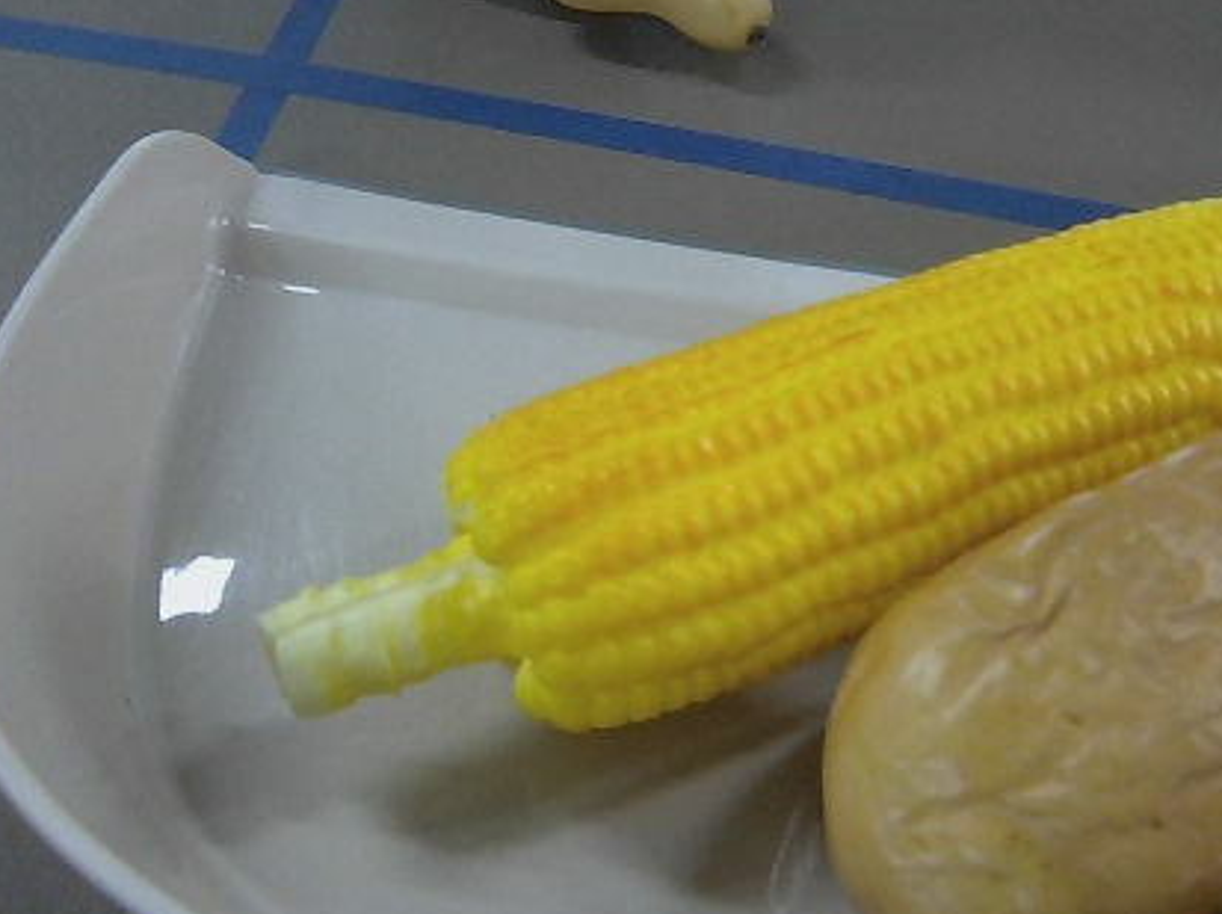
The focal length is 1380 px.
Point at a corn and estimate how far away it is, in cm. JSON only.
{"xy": [708, 510], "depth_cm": 18.4}
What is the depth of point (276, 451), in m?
0.243
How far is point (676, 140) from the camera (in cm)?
29.5
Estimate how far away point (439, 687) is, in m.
0.218
